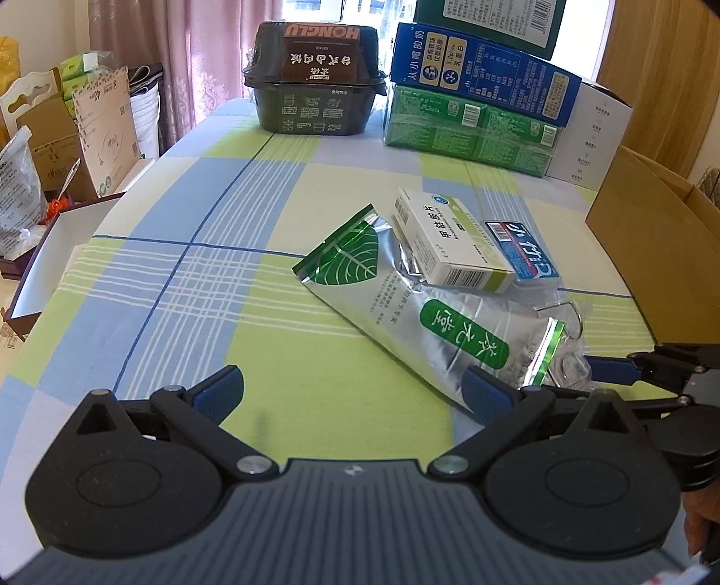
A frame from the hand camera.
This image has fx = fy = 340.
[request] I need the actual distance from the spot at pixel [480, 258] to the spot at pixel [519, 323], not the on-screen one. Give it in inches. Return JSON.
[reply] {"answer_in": 2.6}
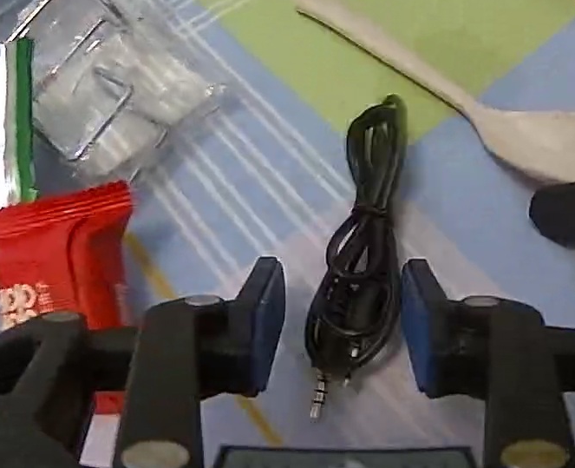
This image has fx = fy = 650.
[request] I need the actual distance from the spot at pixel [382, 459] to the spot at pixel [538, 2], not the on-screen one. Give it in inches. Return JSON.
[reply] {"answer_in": 8.8}
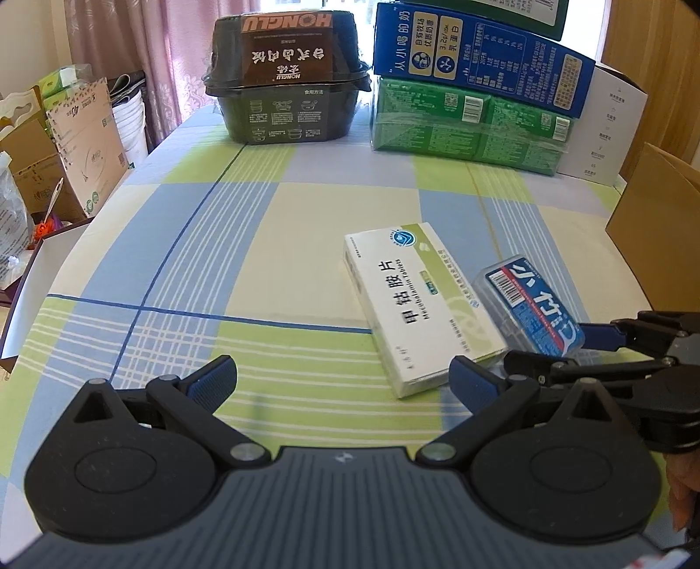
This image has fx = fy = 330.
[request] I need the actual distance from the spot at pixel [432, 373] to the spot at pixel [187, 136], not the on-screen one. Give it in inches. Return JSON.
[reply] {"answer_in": 18.1}
